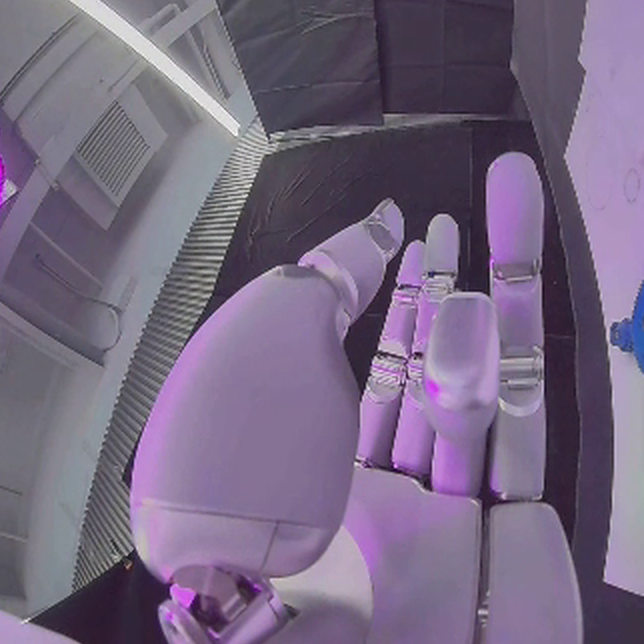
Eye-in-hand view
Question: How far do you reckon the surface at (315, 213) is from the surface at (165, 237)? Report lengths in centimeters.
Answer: 108.4 centimeters

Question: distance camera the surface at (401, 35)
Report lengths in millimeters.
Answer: 897 millimeters

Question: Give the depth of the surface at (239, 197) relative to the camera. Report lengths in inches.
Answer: 56.3 inches

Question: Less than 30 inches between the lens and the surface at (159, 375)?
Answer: no

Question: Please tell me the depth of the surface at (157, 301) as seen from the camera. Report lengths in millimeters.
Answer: 1344 millimeters

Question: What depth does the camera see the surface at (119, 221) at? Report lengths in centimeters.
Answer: 165.1 centimeters

